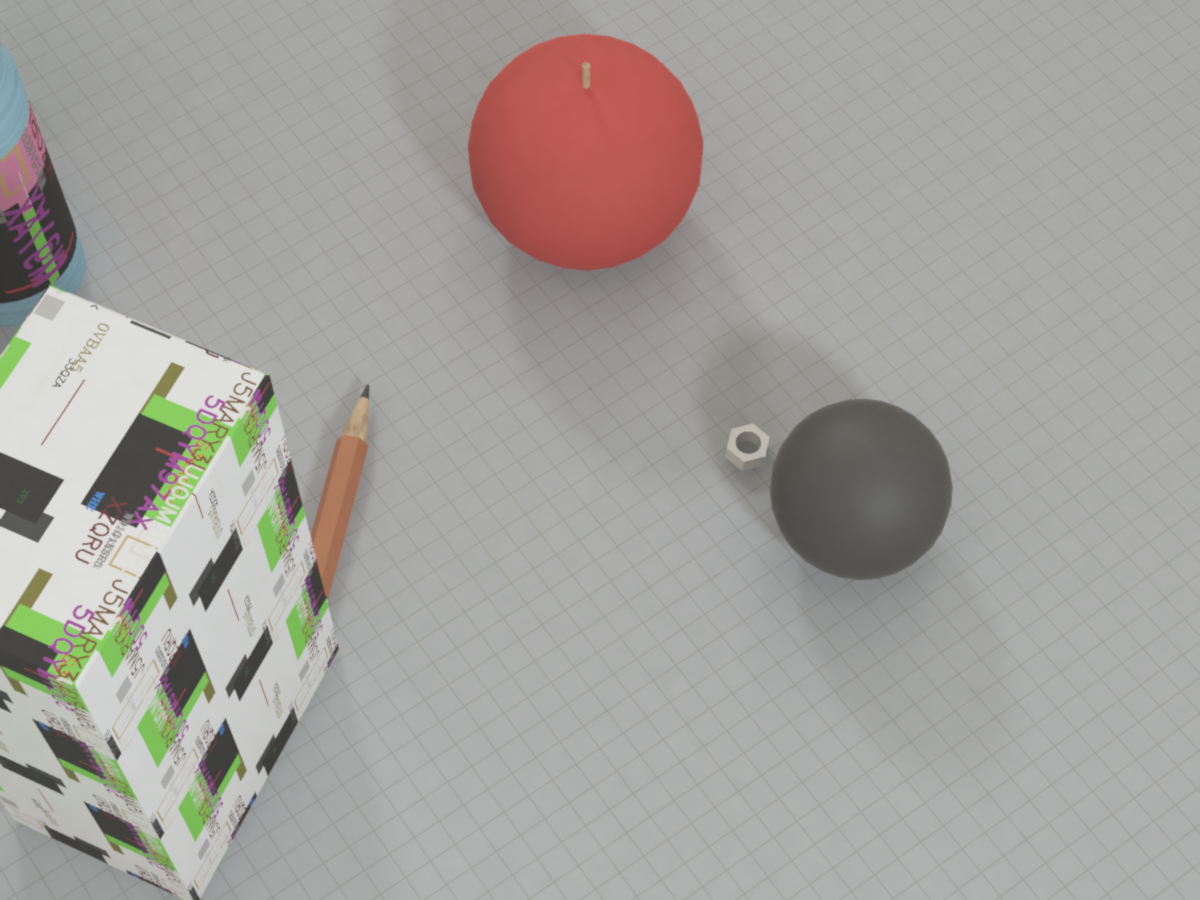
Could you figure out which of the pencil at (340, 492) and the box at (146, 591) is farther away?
The pencil.
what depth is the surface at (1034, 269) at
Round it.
29 inches.
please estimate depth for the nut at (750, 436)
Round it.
28 inches.
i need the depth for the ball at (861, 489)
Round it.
25 inches.
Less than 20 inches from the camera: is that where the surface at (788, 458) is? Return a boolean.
False
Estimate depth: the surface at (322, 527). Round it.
27 inches.
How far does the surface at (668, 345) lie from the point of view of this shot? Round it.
29 inches.
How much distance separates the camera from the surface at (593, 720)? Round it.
26 inches.
